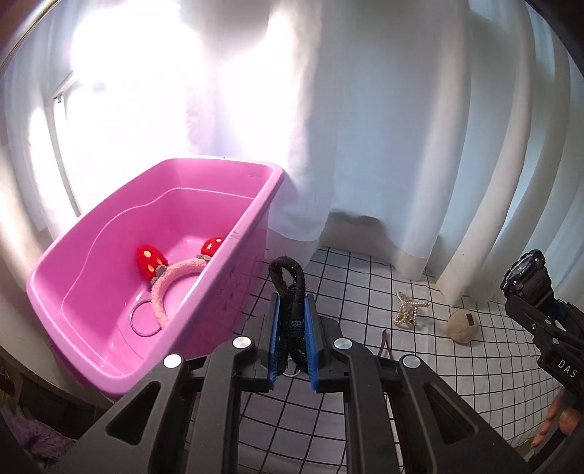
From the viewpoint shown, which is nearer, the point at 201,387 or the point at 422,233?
the point at 201,387

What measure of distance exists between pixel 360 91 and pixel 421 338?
432 millimetres

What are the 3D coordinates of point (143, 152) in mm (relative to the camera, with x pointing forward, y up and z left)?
(408, 216, 350)

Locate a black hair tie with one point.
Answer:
[288, 288]

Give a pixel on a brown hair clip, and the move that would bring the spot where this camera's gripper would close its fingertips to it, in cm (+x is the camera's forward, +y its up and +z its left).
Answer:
(385, 346), offset (18.3, -13.1, -15.1)

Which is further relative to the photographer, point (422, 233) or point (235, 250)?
point (422, 233)

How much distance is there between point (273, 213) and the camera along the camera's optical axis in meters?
0.375

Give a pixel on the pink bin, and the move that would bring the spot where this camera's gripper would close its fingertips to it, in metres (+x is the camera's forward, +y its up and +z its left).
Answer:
(204, 292), offset (0.022, 0.000, 0.064)

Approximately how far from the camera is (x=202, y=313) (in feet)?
0.482

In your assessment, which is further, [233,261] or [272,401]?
[272,401]

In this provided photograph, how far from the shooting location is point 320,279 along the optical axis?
0.414 meters

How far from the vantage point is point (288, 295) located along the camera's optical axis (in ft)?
0.406

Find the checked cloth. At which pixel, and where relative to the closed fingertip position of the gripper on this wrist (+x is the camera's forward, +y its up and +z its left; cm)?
[456, 365], offset (14.4, -18.0, -29.2)

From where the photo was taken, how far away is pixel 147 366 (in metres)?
0.102

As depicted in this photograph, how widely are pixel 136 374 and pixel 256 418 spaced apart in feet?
0.657

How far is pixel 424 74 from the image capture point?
210 mm

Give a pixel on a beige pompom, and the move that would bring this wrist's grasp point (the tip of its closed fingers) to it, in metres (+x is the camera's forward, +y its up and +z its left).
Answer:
(464, 325), offset (0.164, -0.110, -0.308)

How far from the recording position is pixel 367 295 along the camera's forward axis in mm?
390

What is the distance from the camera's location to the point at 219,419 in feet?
0.138

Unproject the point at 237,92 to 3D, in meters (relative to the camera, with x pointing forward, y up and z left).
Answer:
(0.322, 0.269, 0.098)

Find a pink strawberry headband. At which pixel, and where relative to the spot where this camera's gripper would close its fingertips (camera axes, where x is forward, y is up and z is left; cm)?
(172, 281), offset (22.3, -3.1, 21.4)

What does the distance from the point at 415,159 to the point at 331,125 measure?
14.3cm

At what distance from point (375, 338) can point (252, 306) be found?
0.210 meters
